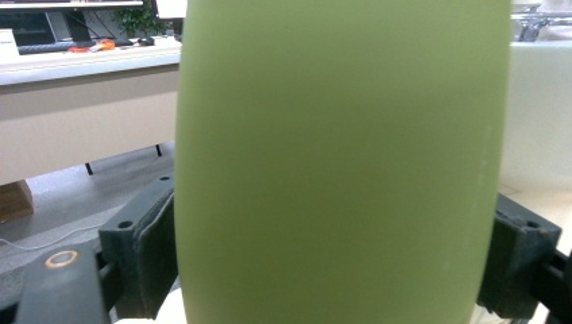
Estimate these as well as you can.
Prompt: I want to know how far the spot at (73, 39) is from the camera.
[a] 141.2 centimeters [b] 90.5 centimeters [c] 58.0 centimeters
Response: a

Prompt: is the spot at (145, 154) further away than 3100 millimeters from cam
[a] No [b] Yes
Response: a

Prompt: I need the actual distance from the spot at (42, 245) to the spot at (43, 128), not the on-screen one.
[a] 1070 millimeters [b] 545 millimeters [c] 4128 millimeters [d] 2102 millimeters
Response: b

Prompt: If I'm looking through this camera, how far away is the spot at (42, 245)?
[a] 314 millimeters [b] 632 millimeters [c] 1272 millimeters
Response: c

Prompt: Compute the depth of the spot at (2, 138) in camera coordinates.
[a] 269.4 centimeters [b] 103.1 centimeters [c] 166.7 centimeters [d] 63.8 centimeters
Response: b

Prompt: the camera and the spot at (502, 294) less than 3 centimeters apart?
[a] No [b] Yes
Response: a

